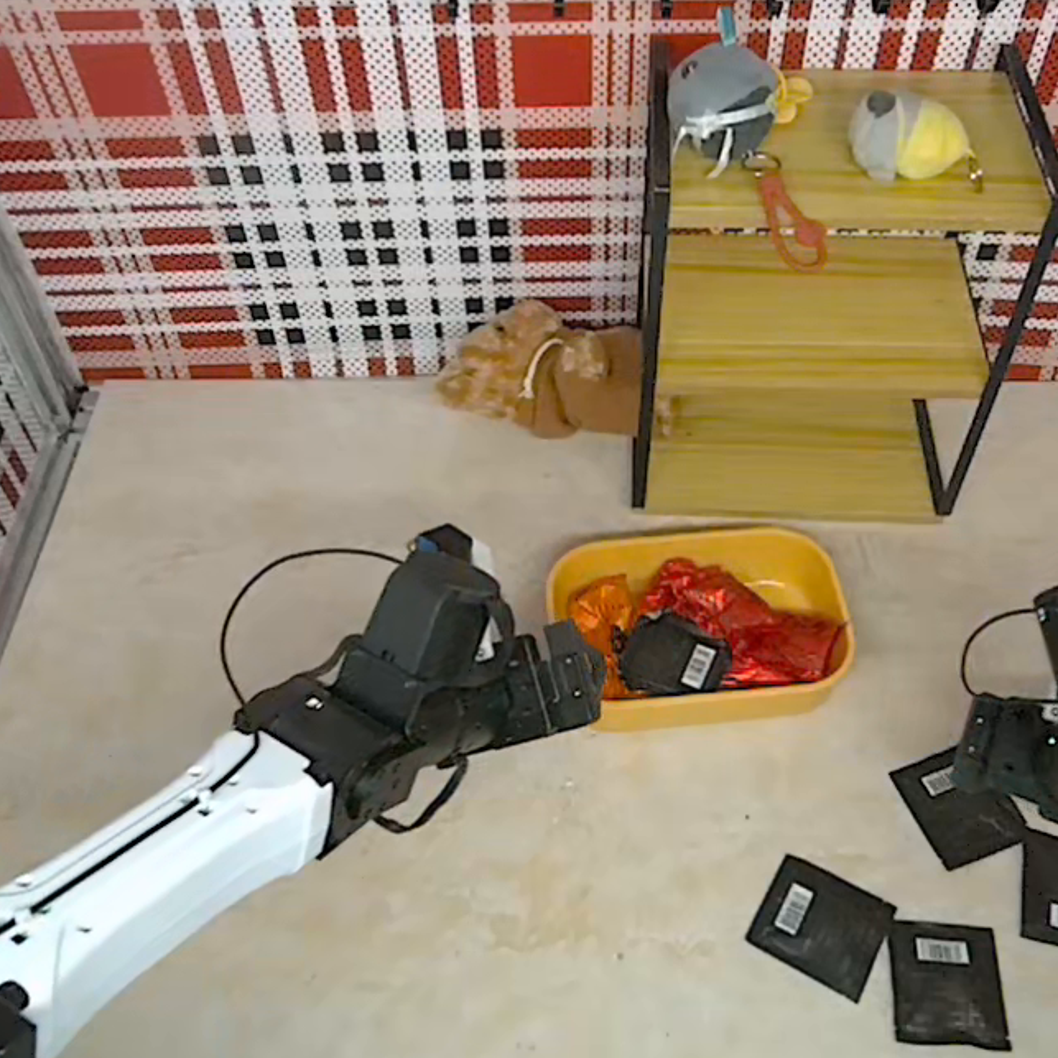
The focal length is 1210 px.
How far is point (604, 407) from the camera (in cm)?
109.9
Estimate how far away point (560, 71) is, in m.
1.016
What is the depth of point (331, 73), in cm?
101.5
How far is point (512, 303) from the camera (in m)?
1.210
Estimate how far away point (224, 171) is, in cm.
109.3
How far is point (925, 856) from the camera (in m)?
0.923
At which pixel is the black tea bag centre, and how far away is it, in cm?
(828, 928), 88.5 cm
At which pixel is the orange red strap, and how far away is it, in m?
(802, 241), 0.865 m
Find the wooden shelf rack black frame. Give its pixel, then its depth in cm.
(844, 341), 102.7 cm
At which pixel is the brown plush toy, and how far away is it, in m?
(560, 382), 1.111 m
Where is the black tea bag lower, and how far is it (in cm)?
(948, 991), 85.2 cm
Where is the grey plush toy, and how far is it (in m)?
(723, 99), 0.867 m
